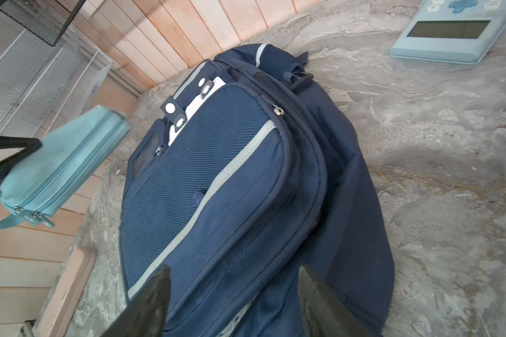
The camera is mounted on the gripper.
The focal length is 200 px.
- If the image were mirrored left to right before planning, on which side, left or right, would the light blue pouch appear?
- Right.
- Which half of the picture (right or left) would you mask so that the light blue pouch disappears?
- Left.
